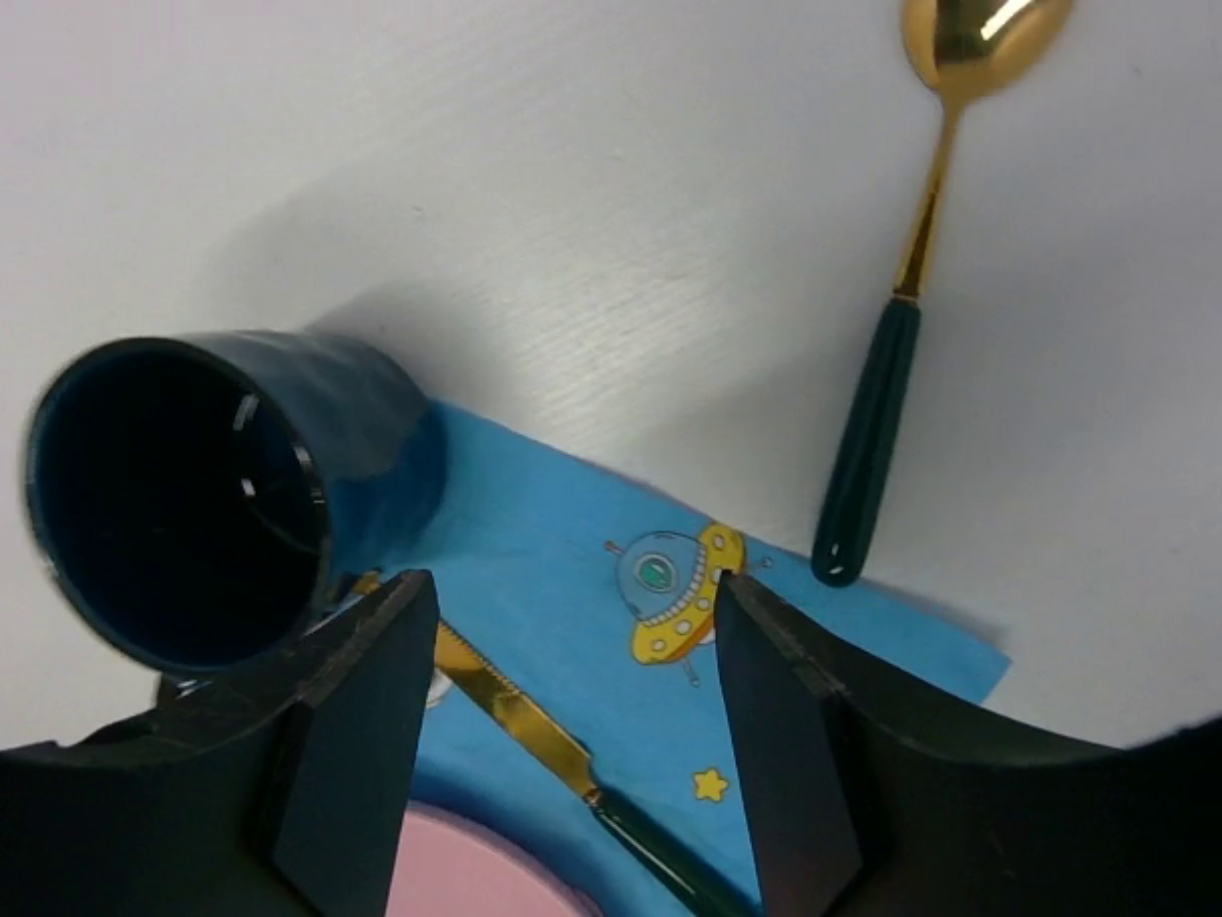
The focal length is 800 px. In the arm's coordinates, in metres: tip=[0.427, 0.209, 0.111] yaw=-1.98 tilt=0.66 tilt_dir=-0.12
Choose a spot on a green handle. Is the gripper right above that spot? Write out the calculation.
Green handle: pixel (857, 481)
Going straight down, the gripper lands at: (650, 471)
Error right in the picture ≈ 0.061 m
Error up in the picture ≈ 0.002 m
Picture right, in the arm's axes = (cos(yaw), sin(yaw)) = (cos(-1.98), sin(-1.98)) = (-0.398, -0.917)
Picture up, in the arm's axes = (-sin(yaw), cos(yaw)) = (0.917, -0.398)
Move = error right · picture right + error up · picture up = 0.061 · (-0.398, -0.917) + 0.002 · (0.917, -0.398) = (-0.022, -0.057) m
Target = tip + move = (0.427, 0.209) + (-0.022, -0.057) = (0.405, 0.152) m
Distance to move = √((-0.022)² + (-0.057)²) = 0.061 m
Lined up (within 0.02 m)? 0.061 ≥ 0.02, so no
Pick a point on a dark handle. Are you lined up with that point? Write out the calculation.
Dark handle: pixel (702, 889)
Going straight down, the gripper lands at: (650, 471)
Error right in the picture ≈ 0.020 m
Error up in the picture ≈ -0.145 m
Picture right, in the arm's axes = (cos(yaw), sin(yaw)) = (cos(-1.98), sin(-1.98)) = (-0.398, -0.917)
Picture up, in the arm's axes = (-sin(yaw), cos(yaw)) = (0.917, -0.398)
Move = error right · picture right + error up · picture up = 0.020 · (-0.398, -0.917) + (-0.145) · (0.917, -0.398) = (-0.141, 0.039) m
Target = tip + move = (0.427, 0.209) + (-0.141, 0.039) = (0.286, 0.248) m
Distance to move = √((-0.141)² + 0.039²) = 0.146 m
Lined up (within 0.02 m)? 0.146 ≥ 0.02, so no
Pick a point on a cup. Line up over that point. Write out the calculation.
Cup: pixel (220, 477)
Going straight down, the gripper lands at: (650, 471)
Error right in the picture ≈ -0.134 m
Error up in the picture ≈ 0.000 m
Picture right, in the arm's axes = (cos(yaw), sin(yaw)) = (cos(-1.98), sin(-1.98)) = (-0.398, -0.917)
Picture up, in the arm's axes = (-sin(yaw), cos(yaw)) = (0.917, -0.398)
Move = error right · picture right + error up · picture up = -0.134 · (-0.398, -0.917) + 0.000 · (0.917, -0.398) = (0.053, 0.123) m
Target = tip + move = (0.427, 0.209) + (0.053, 0.123) = (0.480, 0.332) m
Distance to move = √(0.053² + 0.123²) = 0.134 m
Lined up already (within 0.02 m)? 0.134 ≥ 0.02, so no
